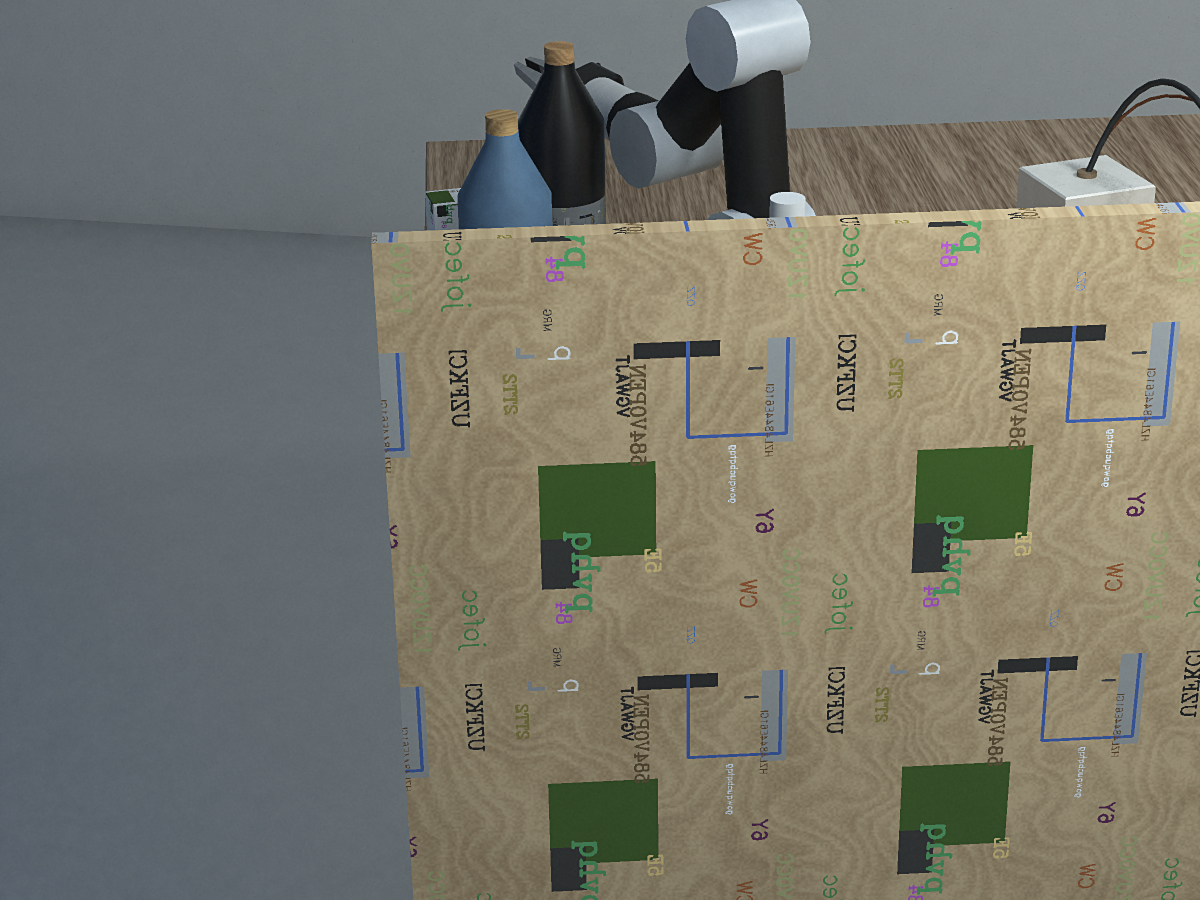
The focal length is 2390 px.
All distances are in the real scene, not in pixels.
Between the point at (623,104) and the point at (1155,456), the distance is 3.0 feet.
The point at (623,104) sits 8.2 feet from the camera.
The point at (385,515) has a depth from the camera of 12.4 feet.
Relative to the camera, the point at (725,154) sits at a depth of 7.8 feet.
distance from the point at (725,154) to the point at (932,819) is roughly 2.6 feet
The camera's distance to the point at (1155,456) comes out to 5.7 feet.
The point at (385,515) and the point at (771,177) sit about 5.0 feet from each other.
